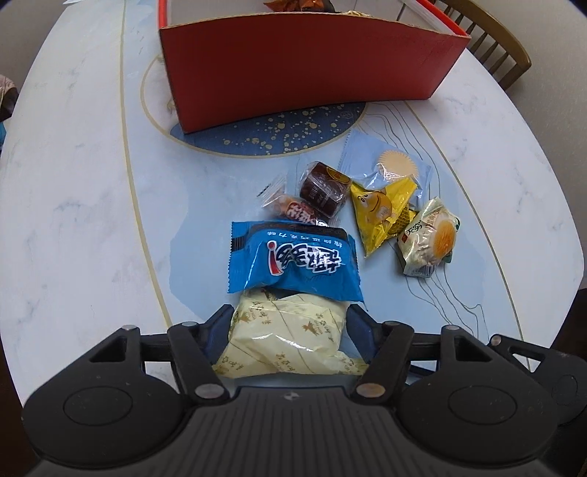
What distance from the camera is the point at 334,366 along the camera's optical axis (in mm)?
120

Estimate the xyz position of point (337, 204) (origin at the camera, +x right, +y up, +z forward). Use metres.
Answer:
(0.032, 0.027, 0.184)

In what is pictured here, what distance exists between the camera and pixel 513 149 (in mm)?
279

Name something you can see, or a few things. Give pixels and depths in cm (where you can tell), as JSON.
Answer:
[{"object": "brown sweet", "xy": [323, 187], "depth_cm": 18.2}, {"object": "white-orange packet", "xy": [429, 239], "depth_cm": 17.6}, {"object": "light blue packet", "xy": [388, 161], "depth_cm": 21.0}, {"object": "pale yellow snack packet", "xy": [289, 337], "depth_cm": 12.3}, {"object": "red box", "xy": [304, 69], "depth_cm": 18.0}, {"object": "wooden chair", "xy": [495, 44]}]

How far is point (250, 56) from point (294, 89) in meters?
0.06

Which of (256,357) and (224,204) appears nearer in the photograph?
(256,357)

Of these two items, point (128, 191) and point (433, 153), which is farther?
point (433, 153)

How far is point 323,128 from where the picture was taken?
23.0cm

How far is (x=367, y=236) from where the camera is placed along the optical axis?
19.0 centimetres

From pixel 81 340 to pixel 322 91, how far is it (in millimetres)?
284

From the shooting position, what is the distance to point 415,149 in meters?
0.24

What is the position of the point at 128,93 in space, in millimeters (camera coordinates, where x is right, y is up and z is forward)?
(-168, 157, 218)

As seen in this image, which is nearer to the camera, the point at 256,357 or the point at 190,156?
the point at 256,357

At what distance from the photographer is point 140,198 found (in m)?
0.19

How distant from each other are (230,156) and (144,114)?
0.10 metres

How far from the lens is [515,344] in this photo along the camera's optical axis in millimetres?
116

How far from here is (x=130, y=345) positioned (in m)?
0.08

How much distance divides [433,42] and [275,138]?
0.17m
